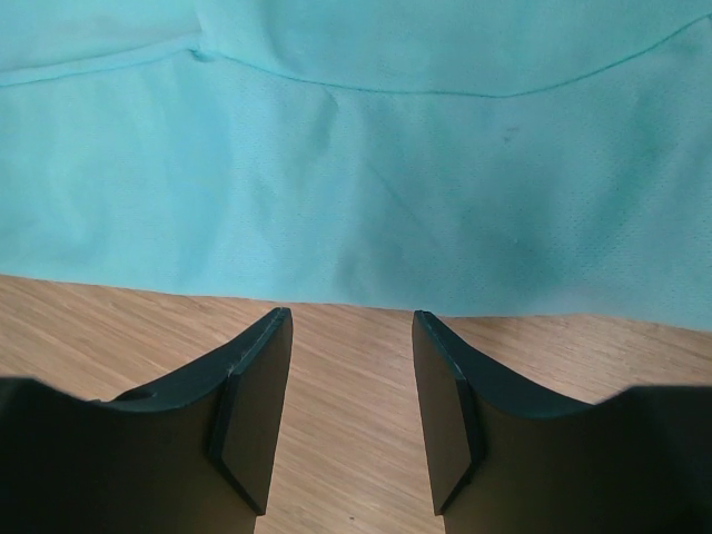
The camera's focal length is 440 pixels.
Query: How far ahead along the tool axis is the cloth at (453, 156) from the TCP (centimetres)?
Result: Approx. 6.4 centimetres.
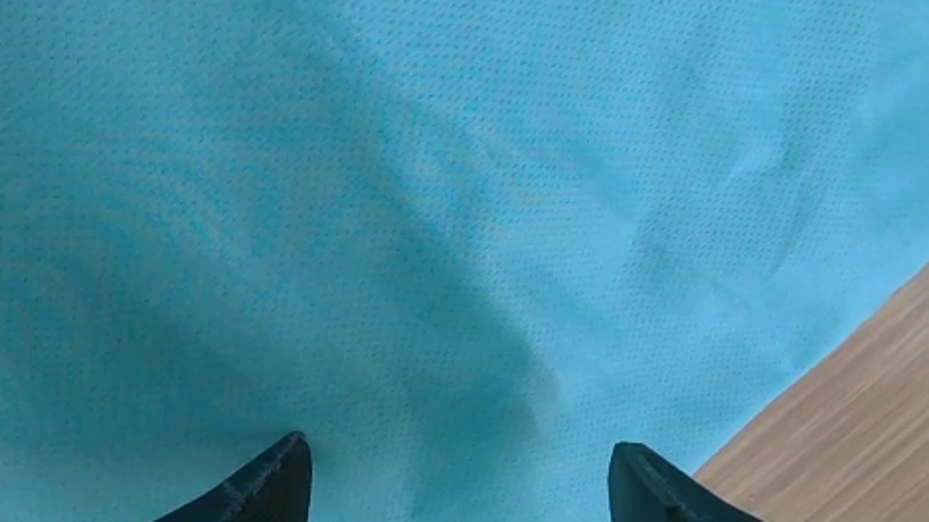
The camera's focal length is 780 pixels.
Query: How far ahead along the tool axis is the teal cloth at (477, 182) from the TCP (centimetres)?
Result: Approx. 3.7 centimetres.
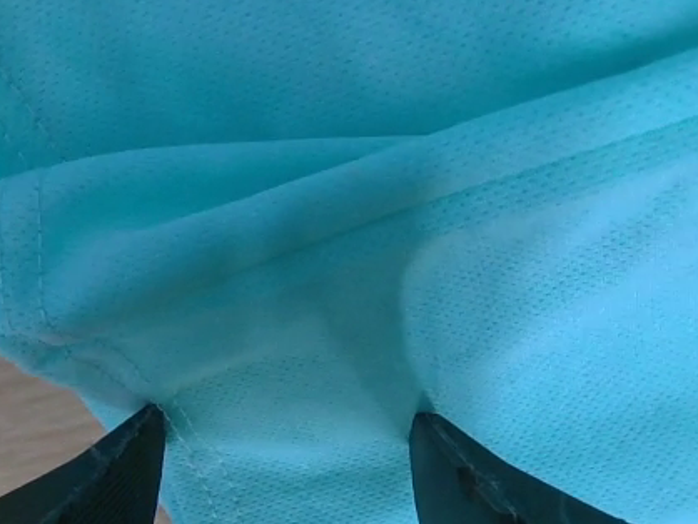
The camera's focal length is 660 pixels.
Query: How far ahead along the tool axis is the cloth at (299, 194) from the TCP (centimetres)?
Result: Approx. 1.3 centimetres.
